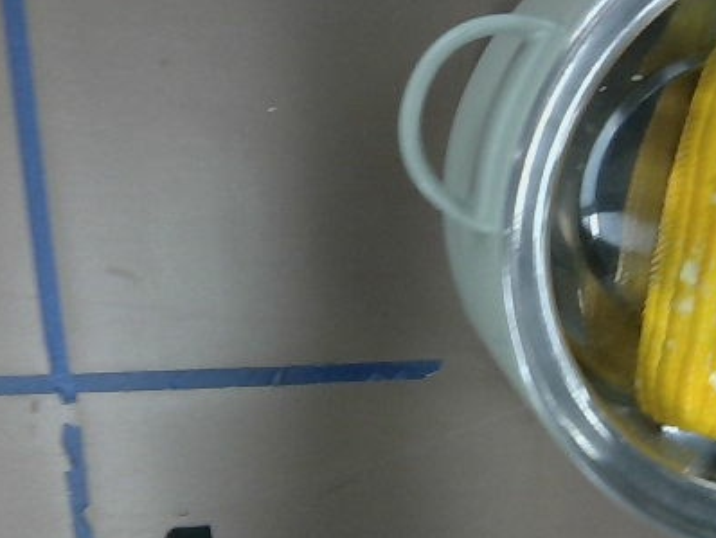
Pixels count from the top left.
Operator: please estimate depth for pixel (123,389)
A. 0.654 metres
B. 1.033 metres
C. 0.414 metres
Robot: C. 0.414 metres
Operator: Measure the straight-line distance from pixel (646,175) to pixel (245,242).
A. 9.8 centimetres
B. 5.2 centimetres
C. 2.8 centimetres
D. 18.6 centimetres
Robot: D. 18.6 centimetres
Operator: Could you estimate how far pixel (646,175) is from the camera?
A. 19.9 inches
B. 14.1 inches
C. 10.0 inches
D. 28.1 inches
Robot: B. 14.1 inches
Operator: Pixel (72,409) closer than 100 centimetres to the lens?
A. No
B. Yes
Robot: B. Yes
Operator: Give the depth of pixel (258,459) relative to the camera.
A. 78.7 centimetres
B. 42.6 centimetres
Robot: B. 42.6 centimetres
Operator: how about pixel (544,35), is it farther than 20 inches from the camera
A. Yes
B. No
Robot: B. No
